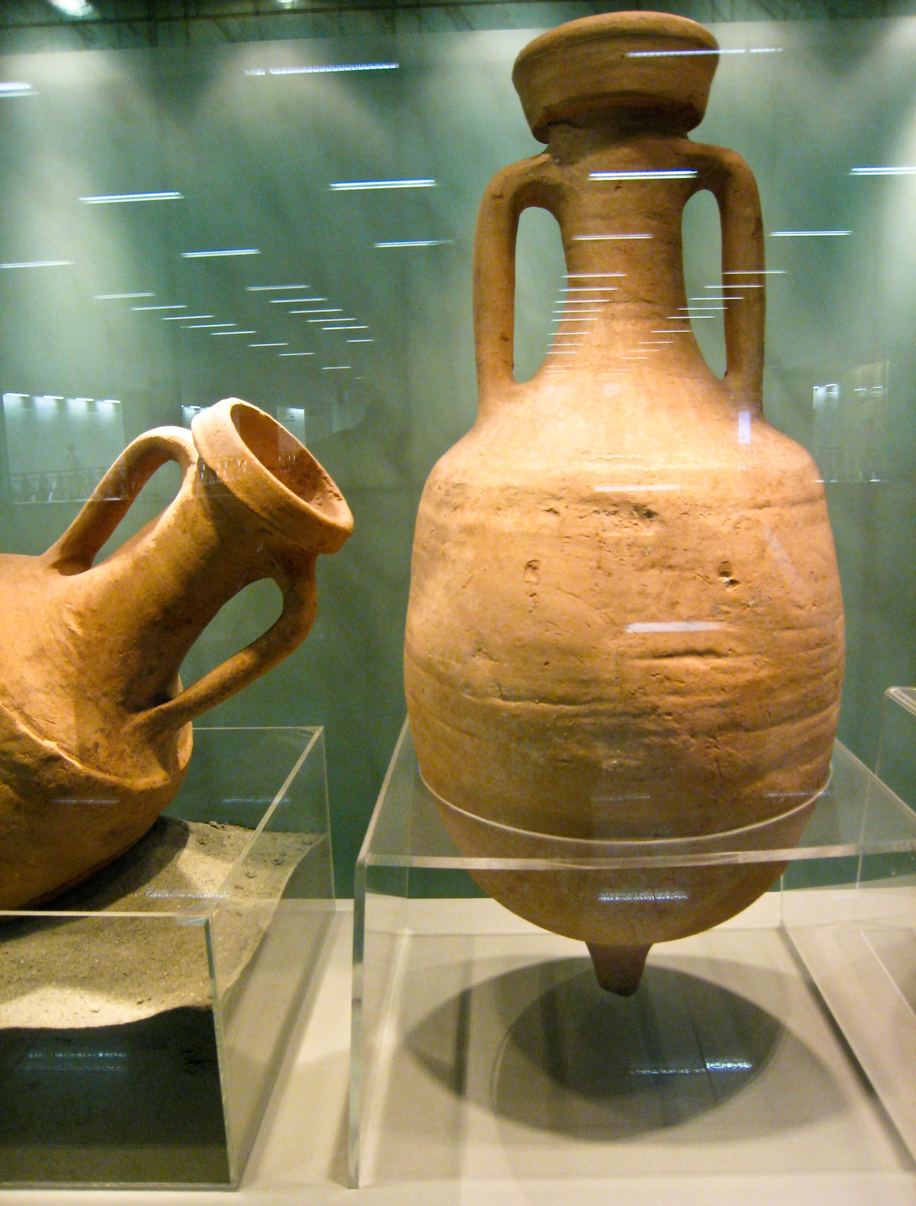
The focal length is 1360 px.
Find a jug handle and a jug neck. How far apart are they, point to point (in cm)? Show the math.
Jug handle: at (739, 269), depth ≈ 107.1 cm
Jug neck: at (623, 239), depth ≈ 104.7 cm
Gap in the image plane ≈ 9.6 cm
Depth gap = 107.1 - 104.7 = 2.4 cm
Total distance = sqrt(gap in the image plane^2 + depth gap^2) = sqrt(9.6^2 + 2.4^2) = 9.9 cm
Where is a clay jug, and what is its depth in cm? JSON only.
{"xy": [623, 533], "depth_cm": 94.5}
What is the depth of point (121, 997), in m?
1.076
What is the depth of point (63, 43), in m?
1.179
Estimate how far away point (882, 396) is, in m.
1.256
